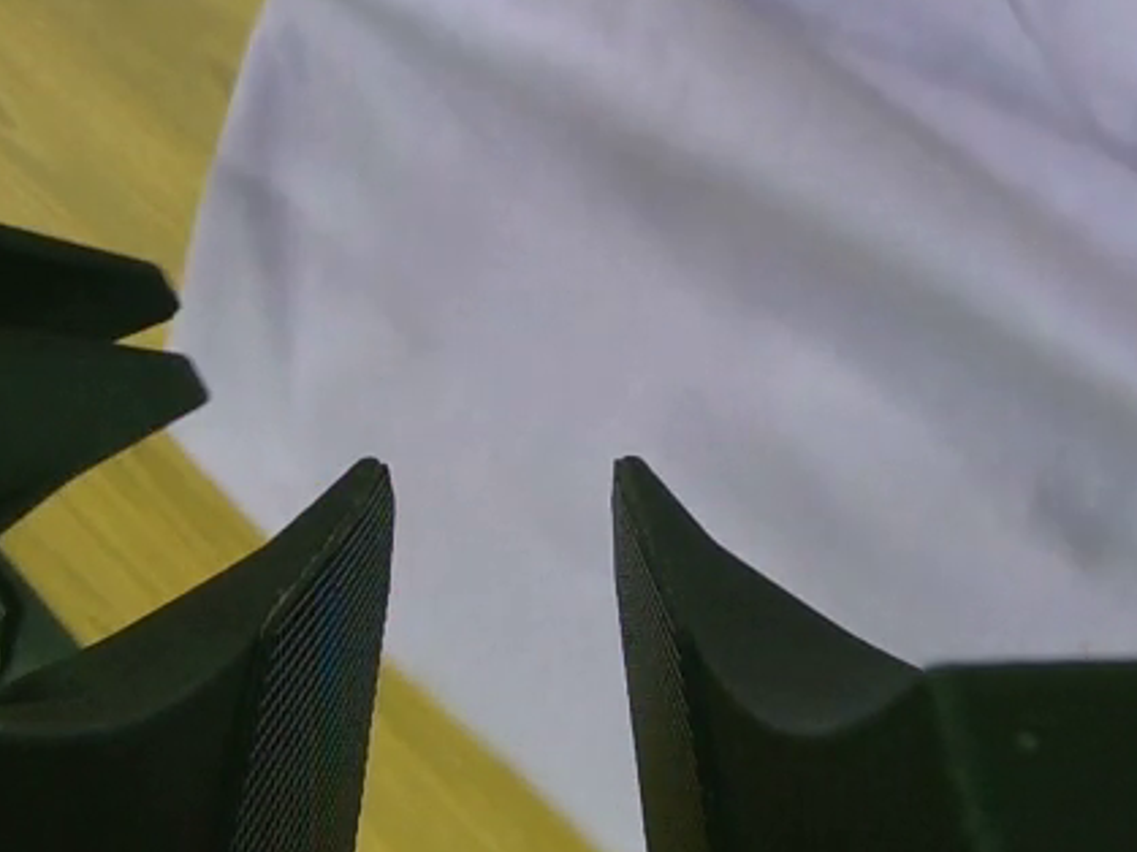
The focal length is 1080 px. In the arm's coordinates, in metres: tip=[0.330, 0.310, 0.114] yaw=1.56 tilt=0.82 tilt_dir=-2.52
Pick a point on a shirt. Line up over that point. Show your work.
Shirt: pixel (753, 226)
Spot straight below the gripper: (754, 341)
Offset right in the picture ≈ -0.001 m
Offset up in the picture ≈ 0.024 m
Picture right, in the arm's axes = (cos(yaw), sin(yaw)) = (cos(1.56), sin(1.56)) = (0.011, 1.000)
Picture up, in the arm's axes = (-sin(yaw), cos(yaw)) = (-1.000, 0.011)
Move = offset right · picture right + offset up · picture up = -0.001 · (0.011, 1.000) + 0.024 · (-1.000, 0.011) = (-0.024, -0.001) m
Goal = tip + move = (0.330, 0.310) + (-0.024, -0.001) = (0.306, 0.309) m
Length of the move = √((-0.024)² + (-0.001)²) = 0.024 m
Lined up before the move (within 0.02 m)? 0.024 ≥ 0.02, so no
